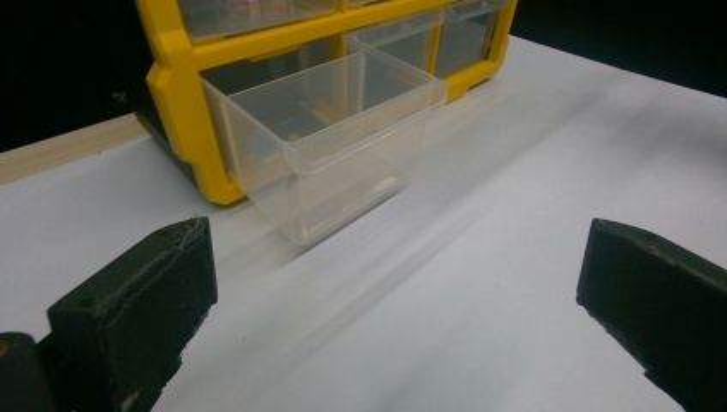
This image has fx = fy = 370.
<question>Tell me the distance from the viewpoint to the spot at pixel <316, 91>. Answer in centimeters. Round it. Leave out the unit.</question>
<answer>26</answer>
<question>Tell me the distance from the viewpoint to the spot at pixel <726, 179>. Answer in centimeters. Round it. Leave out the unit.</question>
<answer>34</answer>
<question>Tell me the distance from the viewpoint to the spot at pixel <710, 246>. Answer in centimeters. Round it. Leave out the unit.</question>
<answer>28</answer>
<question>Tell me the distance from the viewpoint to the spot at pixel <48, 210>. Answer in centimeters. Round it. Leave out the unit.</question>
<answer>29</answer>
<question>Tell me the distance from the viewpoint to the spot at pixel <290, 110>. Answer in centimeters. Round it. Leave out the unit.</question>
<answer>25</answer>
<question>Tell me the distance from the viewpoint to the spot at pixel <547, 177>. Answer in centimeters. Round it. Leave out the unit.</question>
<answer>34</answer>
